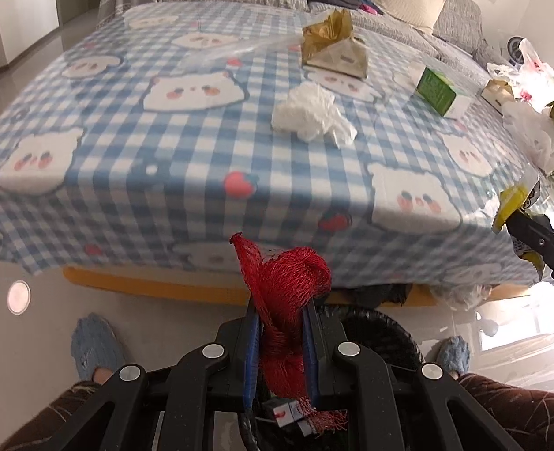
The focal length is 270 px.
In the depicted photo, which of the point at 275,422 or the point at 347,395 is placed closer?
the point at 347,395

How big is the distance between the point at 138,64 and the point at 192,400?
13.83 inches

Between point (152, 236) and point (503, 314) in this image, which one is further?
point (503, 314)

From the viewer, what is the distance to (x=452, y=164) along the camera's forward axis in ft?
0.854

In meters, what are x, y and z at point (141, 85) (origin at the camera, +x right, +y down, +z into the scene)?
(-0.143, -0.149, 0.233)

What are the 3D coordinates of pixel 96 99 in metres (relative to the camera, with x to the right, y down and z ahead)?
(-0.187, -0.133, 0.214)

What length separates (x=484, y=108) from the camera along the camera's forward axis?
449mm

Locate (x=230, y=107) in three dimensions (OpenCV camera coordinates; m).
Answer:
(-0.043, -0.108, 0.229)

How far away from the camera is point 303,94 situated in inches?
7.91

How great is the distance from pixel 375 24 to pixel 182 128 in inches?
45.51

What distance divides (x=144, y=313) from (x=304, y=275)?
0.558 metres

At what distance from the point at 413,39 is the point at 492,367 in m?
1.380

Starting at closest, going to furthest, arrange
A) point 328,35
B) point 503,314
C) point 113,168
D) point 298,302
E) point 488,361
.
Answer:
point 298,302
point 113,168
point 328,35
point 488,361
point 503,314

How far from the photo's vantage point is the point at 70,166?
165mm

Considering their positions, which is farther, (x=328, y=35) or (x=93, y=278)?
(x=93, y=278)

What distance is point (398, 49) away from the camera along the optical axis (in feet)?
1.634

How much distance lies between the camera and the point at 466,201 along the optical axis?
23.0 centimetres

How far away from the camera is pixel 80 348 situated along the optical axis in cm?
41.6

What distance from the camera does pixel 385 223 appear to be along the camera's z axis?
0.209 meters

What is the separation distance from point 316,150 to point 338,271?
13.5 centimetres

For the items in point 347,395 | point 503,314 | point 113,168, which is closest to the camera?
point 347,395

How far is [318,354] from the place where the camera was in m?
0.073

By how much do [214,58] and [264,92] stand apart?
0.103 metres
